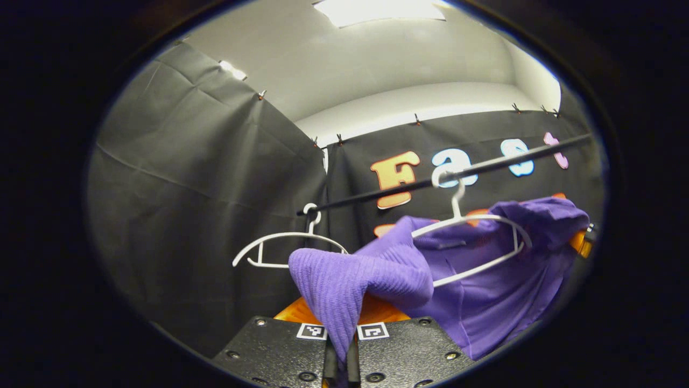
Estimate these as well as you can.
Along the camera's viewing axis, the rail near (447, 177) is 9 inches out.
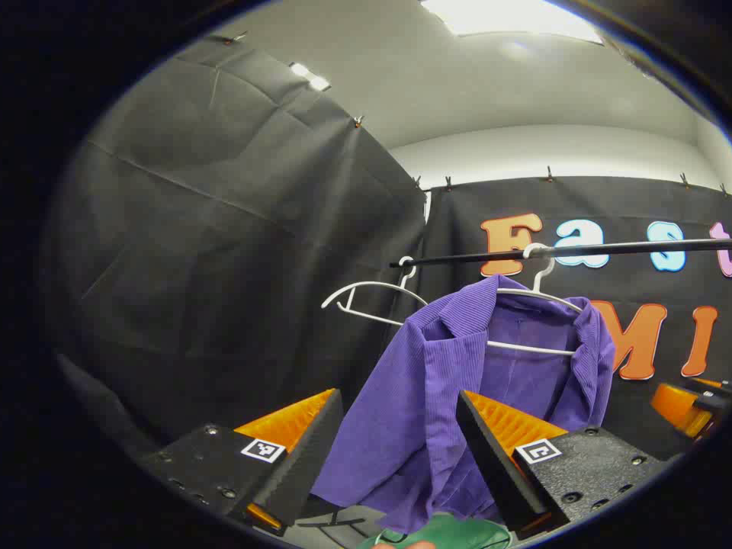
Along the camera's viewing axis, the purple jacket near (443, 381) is 10 inches out.
